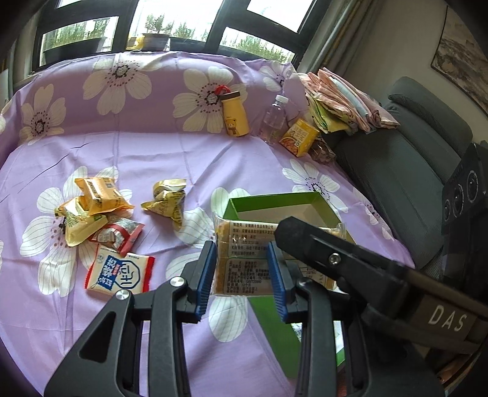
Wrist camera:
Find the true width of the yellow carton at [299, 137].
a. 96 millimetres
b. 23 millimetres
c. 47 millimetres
a
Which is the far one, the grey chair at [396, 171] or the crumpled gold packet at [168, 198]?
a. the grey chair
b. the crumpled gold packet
a
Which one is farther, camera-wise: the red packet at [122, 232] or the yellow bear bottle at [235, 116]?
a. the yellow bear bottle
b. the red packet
a
